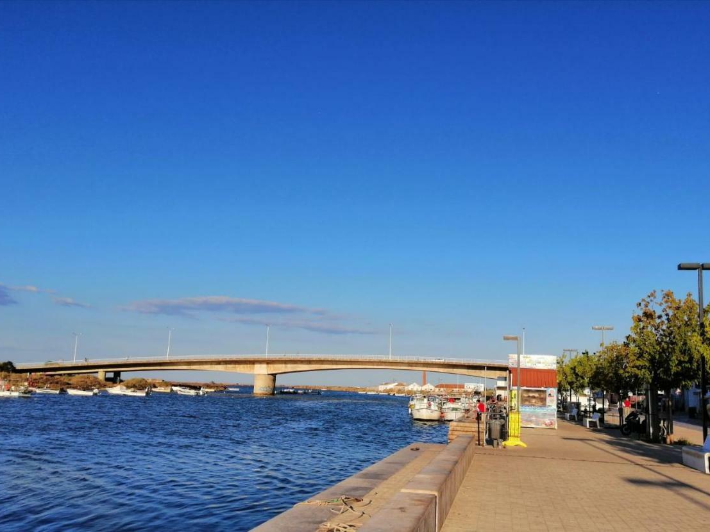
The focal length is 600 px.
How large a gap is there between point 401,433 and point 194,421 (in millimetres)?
17589

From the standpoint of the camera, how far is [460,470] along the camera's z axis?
12190mm

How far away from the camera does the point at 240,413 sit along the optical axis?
214ft

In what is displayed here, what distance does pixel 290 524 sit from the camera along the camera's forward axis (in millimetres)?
8548

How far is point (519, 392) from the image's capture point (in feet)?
104

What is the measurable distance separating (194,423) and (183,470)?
26721mm

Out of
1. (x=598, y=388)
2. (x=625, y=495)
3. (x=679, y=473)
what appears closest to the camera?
(x=625, y=495)

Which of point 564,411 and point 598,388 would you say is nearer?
point 598,388

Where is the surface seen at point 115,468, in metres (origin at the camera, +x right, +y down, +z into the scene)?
(-8.83, 7.51, 22.58)

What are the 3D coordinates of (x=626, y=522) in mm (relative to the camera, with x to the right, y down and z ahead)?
(4368, 4124, 9574)

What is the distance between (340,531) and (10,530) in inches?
377

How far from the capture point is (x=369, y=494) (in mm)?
11622

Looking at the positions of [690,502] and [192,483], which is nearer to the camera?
[690,502]

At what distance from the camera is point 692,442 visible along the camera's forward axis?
85.5 ft

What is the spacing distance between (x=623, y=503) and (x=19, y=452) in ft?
83.4

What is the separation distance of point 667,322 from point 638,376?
2.47 meters

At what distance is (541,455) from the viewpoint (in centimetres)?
1939

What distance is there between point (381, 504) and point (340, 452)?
18.9 metres

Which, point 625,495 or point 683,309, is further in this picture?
point 683,309

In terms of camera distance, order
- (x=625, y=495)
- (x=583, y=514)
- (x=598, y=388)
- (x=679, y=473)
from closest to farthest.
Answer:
(x=583, y=514) < (x=625, y=495) < (x=679, y=473) < (x=598, y=388)

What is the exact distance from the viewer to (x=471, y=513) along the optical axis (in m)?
9.77

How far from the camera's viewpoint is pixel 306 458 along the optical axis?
26.3m

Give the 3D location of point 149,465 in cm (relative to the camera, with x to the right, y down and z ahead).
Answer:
(-793, 771, 2352)
